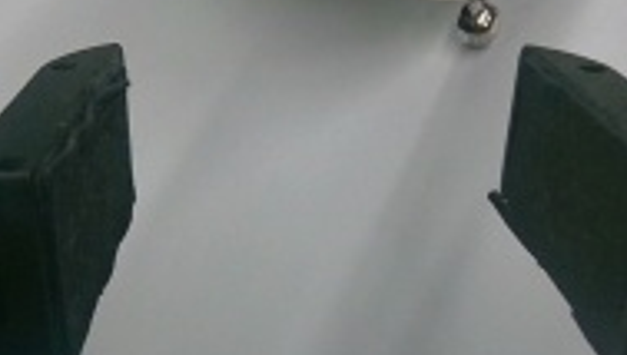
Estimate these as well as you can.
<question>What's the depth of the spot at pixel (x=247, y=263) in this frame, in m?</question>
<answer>Roughly 0.179 meters</answer>
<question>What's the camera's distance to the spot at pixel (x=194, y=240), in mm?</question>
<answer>Roughly 184 millimeters</answer>
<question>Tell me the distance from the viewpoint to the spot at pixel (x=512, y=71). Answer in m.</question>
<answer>Roughly 0.196 meters</answer>
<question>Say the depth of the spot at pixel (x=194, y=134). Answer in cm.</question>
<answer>Roughly 19.9 centimeters</answer>
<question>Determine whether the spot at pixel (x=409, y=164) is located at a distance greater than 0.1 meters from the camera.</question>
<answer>Yes</answer>
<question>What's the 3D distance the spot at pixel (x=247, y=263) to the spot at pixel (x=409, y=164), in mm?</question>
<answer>Roughly 48 millimeters</answer>
